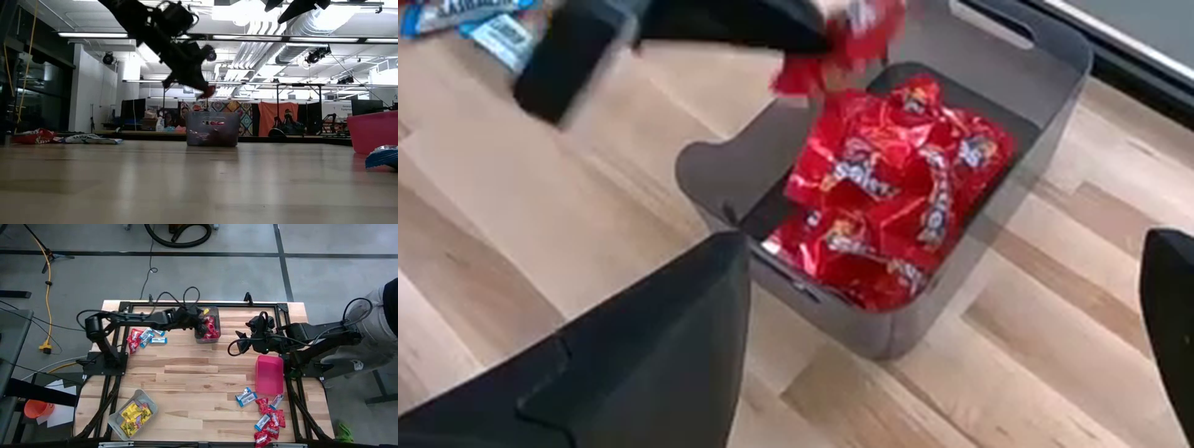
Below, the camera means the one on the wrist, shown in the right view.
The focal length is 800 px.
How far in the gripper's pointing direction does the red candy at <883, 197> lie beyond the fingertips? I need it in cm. Estimated 26.9 cm.
